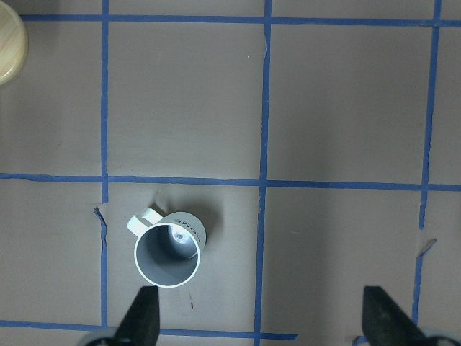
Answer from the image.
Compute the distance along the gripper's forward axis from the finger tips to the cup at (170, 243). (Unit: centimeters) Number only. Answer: 34.7
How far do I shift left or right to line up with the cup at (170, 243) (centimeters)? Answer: left 11.1
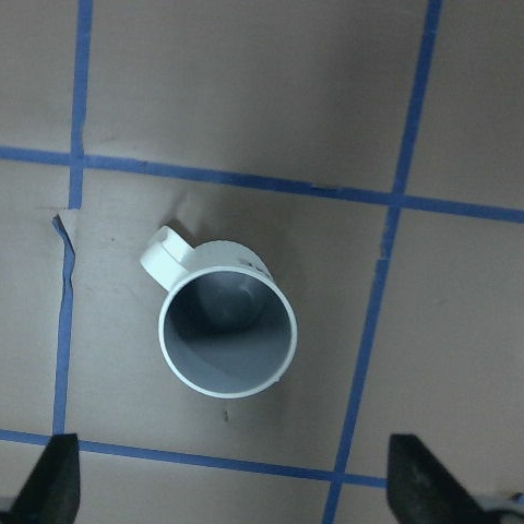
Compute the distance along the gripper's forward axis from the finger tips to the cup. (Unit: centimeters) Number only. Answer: 23.9
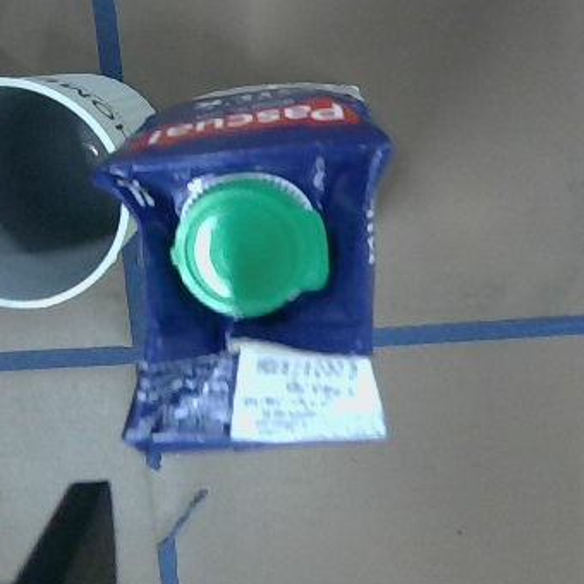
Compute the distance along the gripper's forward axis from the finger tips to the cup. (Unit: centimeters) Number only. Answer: 18.5
